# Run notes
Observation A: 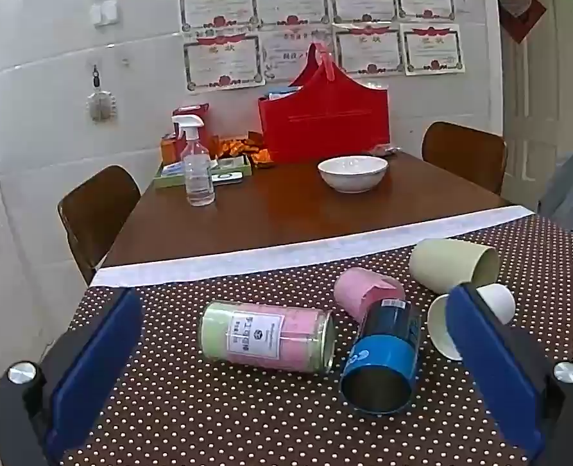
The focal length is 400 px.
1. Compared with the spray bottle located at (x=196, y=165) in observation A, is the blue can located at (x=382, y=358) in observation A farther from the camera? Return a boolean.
false
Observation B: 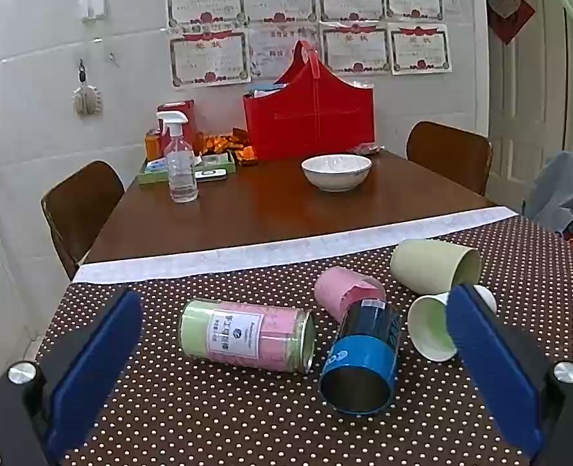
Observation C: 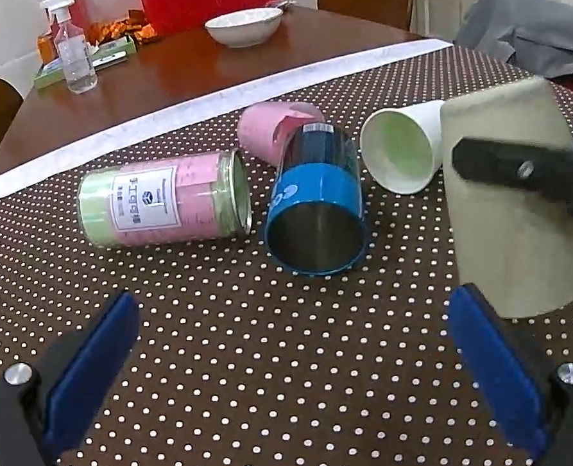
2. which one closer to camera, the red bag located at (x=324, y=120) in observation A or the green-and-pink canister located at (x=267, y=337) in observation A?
Looks like the green-and-pink canister.
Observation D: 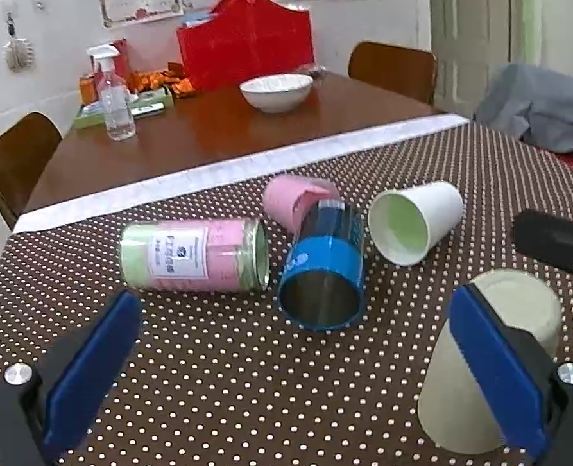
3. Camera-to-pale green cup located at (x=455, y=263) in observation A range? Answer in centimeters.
That's 45.9 cm.
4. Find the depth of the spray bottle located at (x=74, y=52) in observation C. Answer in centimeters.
Maybe 67.5 cm.
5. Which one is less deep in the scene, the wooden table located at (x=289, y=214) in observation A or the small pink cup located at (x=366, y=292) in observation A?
Going with the small pink cup.
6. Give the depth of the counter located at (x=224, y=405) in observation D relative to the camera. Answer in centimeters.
The depth is 27.2 cm.
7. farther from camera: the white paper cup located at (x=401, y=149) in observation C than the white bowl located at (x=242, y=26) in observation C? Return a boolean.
false
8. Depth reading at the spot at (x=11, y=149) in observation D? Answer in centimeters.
It's 77.5 cm away.
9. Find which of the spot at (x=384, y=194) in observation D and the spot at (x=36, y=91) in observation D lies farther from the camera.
The spot at (x=36, y=91) in observation D is further.
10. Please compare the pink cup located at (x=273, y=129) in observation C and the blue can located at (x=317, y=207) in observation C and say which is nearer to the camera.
The blue can, by the look of it.
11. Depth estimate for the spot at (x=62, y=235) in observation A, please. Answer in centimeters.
Somewhere near 141.1 cm.
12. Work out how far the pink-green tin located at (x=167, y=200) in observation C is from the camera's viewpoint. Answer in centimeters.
That's 28.0 cm.
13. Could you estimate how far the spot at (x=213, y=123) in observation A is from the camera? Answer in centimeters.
Depth: 136.1 cm.
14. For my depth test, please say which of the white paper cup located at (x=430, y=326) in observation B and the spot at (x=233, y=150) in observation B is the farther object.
The spot at (x=233, y=150) in observation B is the farther one.
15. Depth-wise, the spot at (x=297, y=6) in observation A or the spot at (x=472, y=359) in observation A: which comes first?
Closer: the spot at (x=472, y=359) in observation A
